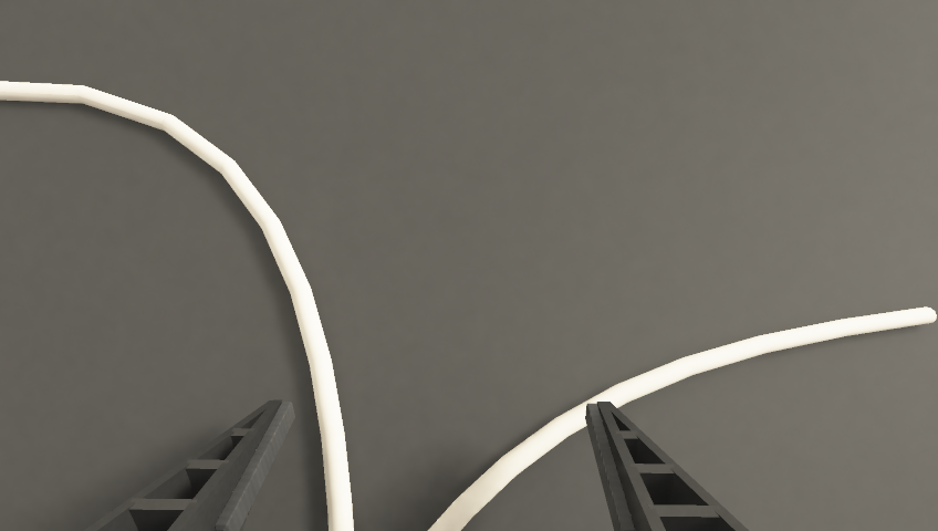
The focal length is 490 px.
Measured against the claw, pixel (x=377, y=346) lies left.
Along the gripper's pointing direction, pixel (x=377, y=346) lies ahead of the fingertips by 2.3 cm.
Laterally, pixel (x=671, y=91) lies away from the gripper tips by 7.8 cm right.
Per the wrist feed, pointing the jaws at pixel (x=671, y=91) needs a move up.
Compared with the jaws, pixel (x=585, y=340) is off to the right.
